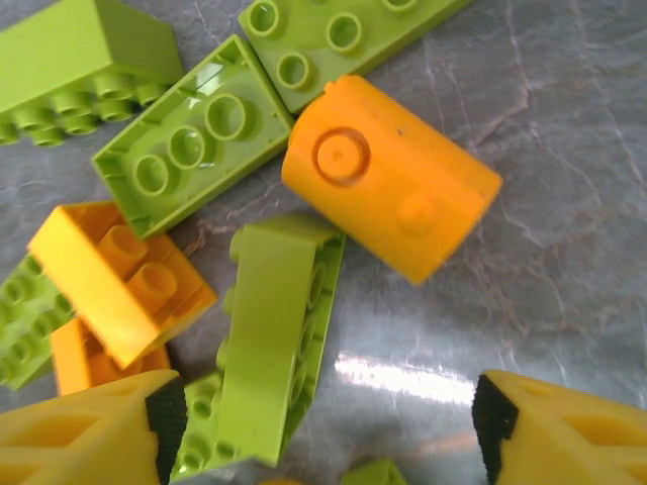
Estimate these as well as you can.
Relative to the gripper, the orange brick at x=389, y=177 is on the right.
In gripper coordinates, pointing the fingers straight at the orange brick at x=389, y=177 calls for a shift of 1.3 cm right and 4.7 cm up.
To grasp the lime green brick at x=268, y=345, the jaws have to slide left.
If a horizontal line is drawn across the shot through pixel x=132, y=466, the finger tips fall above it.
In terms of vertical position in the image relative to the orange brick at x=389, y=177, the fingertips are further down.
